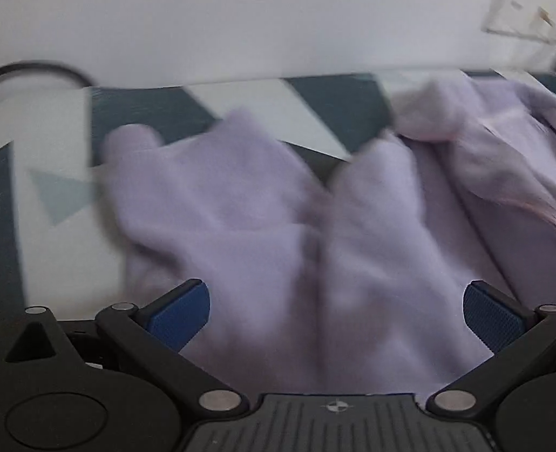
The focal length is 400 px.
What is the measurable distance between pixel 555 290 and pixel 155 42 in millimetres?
330

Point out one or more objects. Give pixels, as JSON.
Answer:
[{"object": "black looped cable", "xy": [14, 67]}]

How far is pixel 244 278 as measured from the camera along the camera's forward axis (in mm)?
201

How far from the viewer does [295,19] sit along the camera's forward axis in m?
0.321

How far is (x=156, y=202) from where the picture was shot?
22.0 cm

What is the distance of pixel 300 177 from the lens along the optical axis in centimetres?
25.8

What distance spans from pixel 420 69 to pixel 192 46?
0.277m

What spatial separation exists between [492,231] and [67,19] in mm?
329

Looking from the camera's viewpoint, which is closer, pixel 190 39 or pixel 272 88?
pixel 190 39

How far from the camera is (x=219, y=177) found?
25.1 cm

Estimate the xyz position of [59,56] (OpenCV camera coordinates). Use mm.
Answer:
(-165, -117, 250)

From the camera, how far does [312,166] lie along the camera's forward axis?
29.4 centimetres

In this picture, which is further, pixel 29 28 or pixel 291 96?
pixel 291 96

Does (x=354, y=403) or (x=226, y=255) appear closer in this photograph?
(x=354, y=403)

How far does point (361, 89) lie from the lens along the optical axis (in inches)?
14.91

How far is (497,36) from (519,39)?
6.4 centimetres

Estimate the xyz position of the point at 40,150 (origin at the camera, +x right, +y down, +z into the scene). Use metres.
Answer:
(-0.172, -0.049, 0.253)

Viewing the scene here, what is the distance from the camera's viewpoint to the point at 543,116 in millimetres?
379
